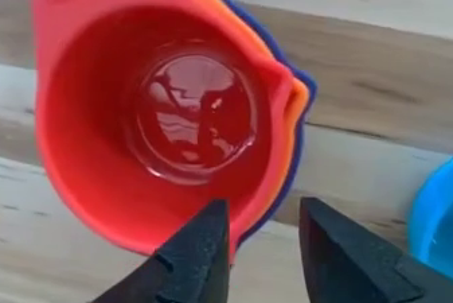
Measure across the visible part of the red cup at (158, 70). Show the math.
True size ~ 7.0 cm
Opposite edges: (39, 83), (273, 58)
Size in pixels = sqrt((273 - 39)**2 + (83 - 58)**2) = 235 px
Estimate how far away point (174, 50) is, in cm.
16.7
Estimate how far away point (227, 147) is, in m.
0.172
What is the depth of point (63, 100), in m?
0.139
